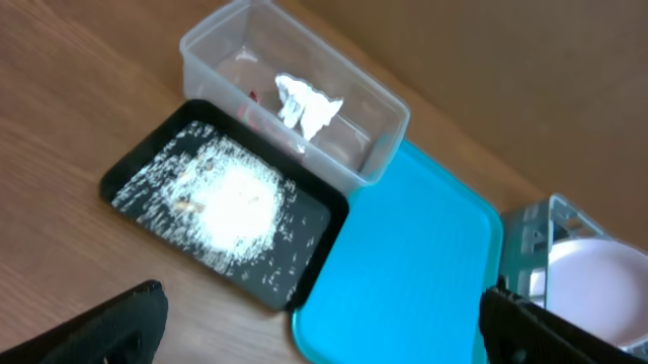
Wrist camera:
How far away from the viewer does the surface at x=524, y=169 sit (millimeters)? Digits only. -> 760
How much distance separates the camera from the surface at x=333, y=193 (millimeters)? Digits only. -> 481
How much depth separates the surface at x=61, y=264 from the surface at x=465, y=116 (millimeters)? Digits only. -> 385
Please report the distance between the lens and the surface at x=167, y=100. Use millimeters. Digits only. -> 476
